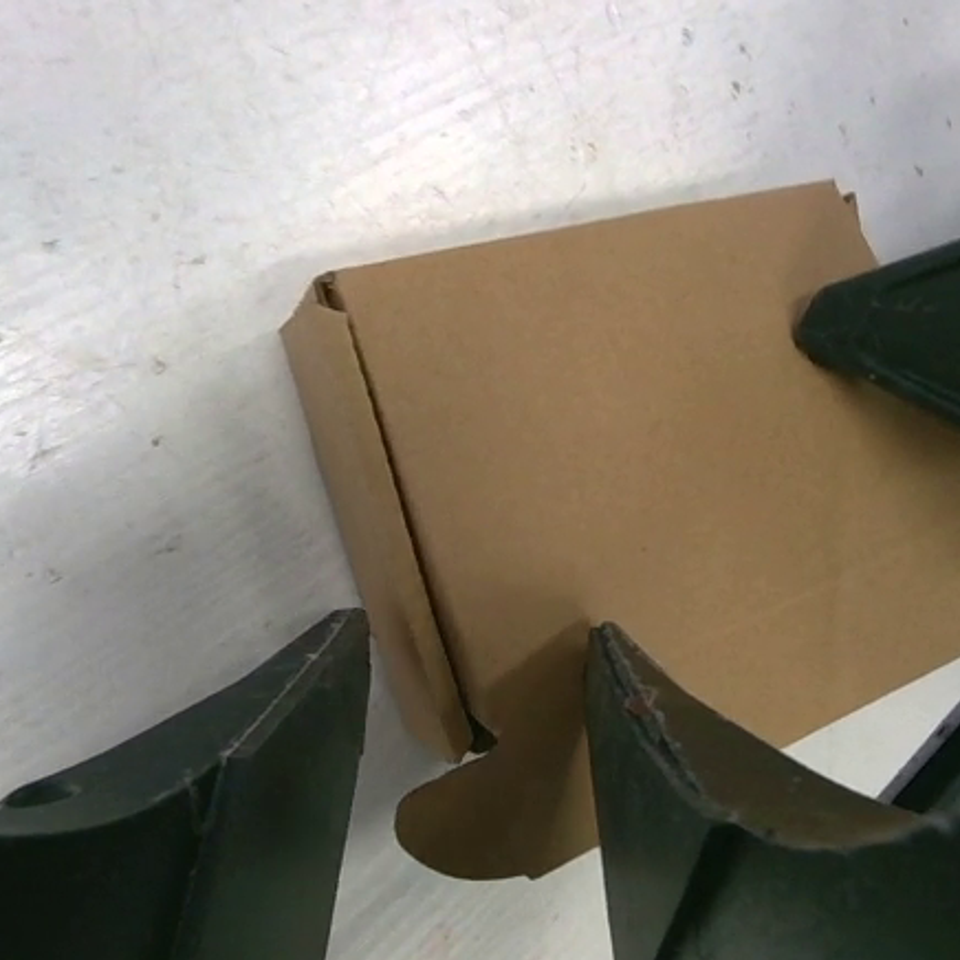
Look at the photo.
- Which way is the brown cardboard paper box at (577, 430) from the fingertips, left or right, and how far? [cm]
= 1.8 right
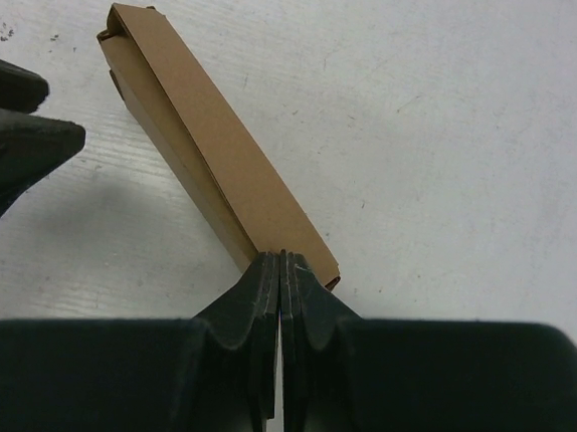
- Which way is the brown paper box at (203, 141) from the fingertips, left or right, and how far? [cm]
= 2.6 left
